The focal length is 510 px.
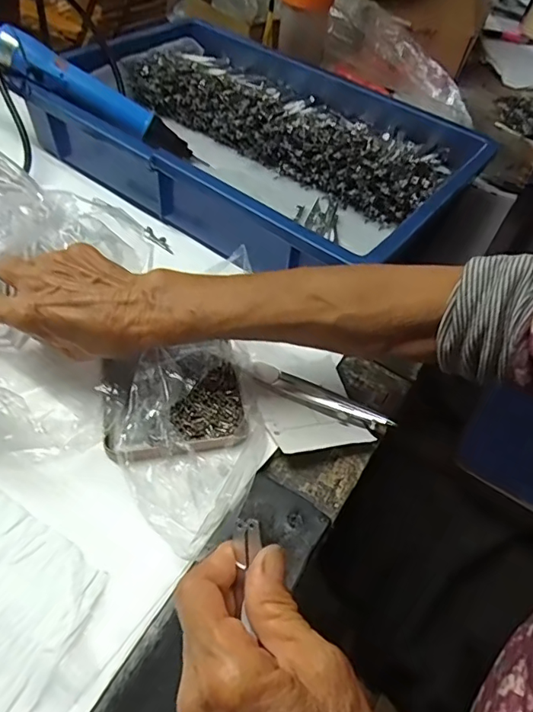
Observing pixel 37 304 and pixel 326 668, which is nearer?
pixel 326 668

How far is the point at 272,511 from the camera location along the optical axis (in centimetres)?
31.4

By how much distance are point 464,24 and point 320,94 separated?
33.9 centimetres

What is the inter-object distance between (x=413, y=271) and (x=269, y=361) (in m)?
0.13

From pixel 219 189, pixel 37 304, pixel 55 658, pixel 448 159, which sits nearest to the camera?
pixel 55 658

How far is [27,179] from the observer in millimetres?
436

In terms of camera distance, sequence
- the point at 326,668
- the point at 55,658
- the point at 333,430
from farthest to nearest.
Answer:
1. the point at 333,430
2. the point at 55,658
3. the point at 326,668

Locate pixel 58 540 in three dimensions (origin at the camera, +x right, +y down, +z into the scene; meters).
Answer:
(-0.119, 0.105, 0.289)

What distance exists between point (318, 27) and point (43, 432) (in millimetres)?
676

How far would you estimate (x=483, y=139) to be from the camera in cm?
53.9

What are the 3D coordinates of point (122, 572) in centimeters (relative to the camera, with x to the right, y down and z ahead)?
(-8.0, 12.1, 28.2)

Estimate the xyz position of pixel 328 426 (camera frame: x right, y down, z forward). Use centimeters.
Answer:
(4.4, 5.0, 36.4)

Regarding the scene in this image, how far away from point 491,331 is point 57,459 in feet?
0.88

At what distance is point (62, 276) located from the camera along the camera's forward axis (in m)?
0.32

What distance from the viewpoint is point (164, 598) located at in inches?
10.72

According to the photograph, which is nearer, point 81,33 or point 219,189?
point 219,189

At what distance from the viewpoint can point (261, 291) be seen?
0.31 meters

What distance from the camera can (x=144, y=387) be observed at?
1.104 feet

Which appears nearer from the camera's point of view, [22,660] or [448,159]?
[22,660]

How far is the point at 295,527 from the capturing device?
1.009ft

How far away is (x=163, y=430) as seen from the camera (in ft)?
1.09

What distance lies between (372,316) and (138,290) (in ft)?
0.47

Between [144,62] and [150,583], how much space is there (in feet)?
1.99
